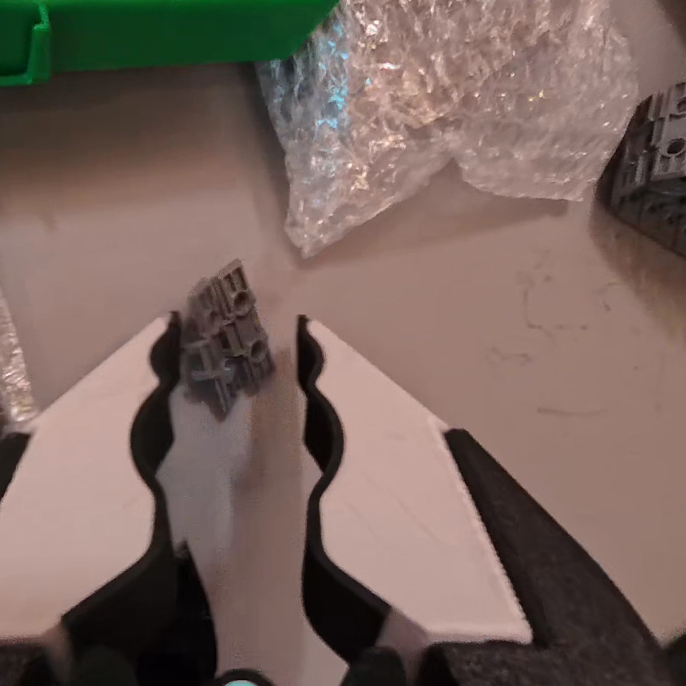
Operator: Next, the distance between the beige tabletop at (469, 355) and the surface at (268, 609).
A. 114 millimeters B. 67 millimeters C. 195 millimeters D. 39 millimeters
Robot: A
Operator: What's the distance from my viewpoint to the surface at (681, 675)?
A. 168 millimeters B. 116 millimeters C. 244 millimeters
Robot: C
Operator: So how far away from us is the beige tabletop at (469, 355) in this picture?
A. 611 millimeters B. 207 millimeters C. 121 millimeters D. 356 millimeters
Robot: B
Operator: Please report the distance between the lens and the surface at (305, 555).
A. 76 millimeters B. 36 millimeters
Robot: A
